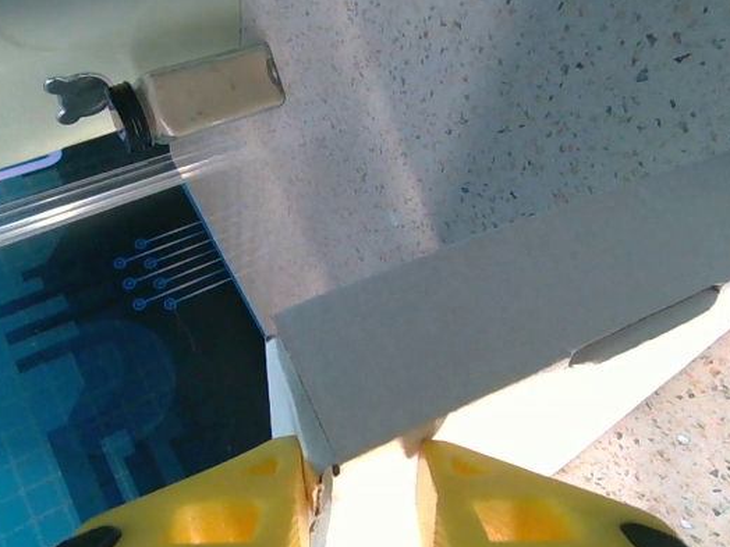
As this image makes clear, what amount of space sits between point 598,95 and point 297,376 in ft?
0.444

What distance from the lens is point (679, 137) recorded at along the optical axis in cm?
15.0

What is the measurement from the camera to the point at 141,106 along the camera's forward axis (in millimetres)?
326

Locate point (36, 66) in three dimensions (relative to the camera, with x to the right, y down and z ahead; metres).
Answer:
(-0.199, -0.126, 0.324)

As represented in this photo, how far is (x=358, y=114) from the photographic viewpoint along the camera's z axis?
29.4cm

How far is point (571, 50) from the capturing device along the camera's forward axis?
168 millimetres

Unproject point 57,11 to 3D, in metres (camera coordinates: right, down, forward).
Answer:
(-0.180, -0.154, 0.313)

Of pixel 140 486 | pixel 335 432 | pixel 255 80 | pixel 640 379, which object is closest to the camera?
pixel 335 432

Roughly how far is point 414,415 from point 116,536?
1.68 inches

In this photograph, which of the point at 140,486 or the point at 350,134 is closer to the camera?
the point at 350,134

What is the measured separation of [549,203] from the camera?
0.202 meters

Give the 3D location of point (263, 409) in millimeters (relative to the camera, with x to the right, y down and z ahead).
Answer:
(-141, 190, 760)

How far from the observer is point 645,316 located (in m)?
0.098

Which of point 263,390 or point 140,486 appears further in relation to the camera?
point 263,390

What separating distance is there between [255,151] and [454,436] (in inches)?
16.09

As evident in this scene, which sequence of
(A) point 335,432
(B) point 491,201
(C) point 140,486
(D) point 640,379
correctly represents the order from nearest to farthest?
1. (A) point 335,432
2. (D) point 640,379
3. (B) point 491,201
4. (C) point 140,486

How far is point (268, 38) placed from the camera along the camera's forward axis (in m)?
0.355

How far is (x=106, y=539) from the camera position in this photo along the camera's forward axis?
0.062 meters

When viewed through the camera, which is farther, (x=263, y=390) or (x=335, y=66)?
(x=263, y=390)

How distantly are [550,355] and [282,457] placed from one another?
47mm

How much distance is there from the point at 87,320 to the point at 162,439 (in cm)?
20.0

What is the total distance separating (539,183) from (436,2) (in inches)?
3.20

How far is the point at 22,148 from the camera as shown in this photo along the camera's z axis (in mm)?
373
